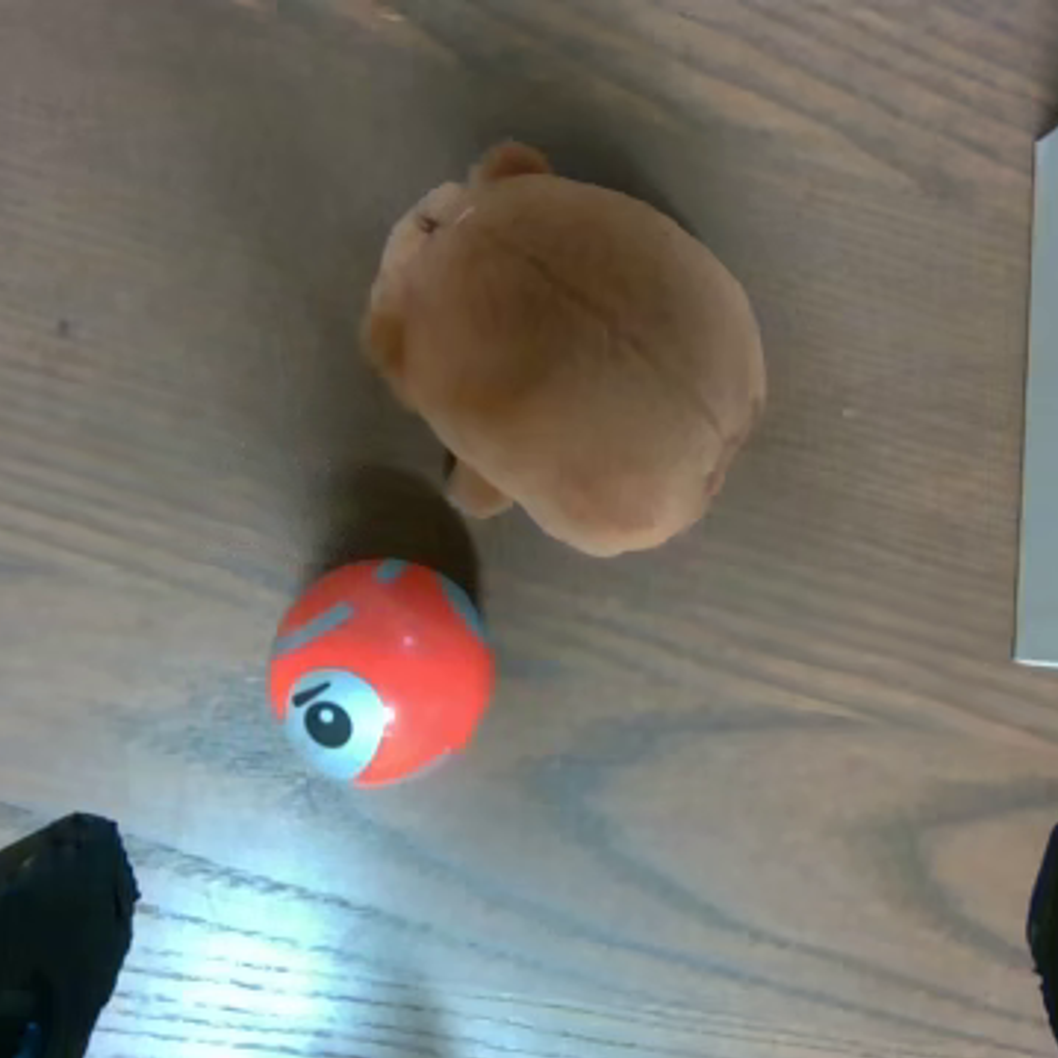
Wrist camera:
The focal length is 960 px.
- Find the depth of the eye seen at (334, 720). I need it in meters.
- 0.228 m.
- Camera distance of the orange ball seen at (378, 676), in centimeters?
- 22.7 cm.
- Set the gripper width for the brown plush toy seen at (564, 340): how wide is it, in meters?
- 0.103 m.
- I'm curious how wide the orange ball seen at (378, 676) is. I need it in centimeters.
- 5.5 cm.
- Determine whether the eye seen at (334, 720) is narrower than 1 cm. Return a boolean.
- False
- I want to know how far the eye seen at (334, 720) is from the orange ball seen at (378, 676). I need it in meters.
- 0.015 m.
